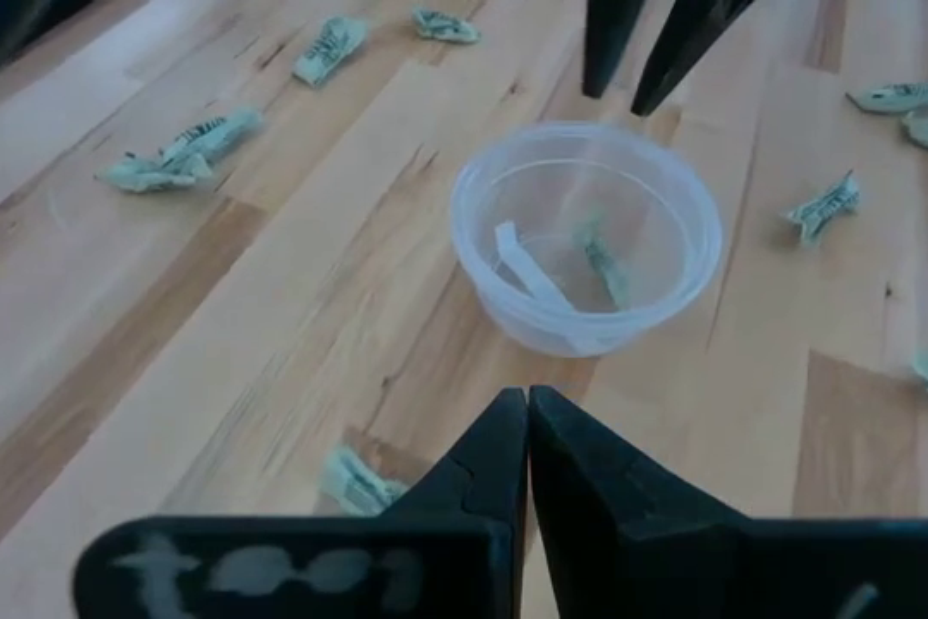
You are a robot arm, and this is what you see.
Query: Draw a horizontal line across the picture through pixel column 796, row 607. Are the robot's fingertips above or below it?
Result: In the picture, the robot's fingertips are above pixel column 796, row 607.
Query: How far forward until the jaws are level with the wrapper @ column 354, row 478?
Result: Around 7.7 centimetres to go.
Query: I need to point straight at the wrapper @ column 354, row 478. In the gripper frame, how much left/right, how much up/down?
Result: Move 5.8 centimetres left and 7.3 centimetres down.
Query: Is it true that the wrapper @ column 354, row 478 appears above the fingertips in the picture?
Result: No.
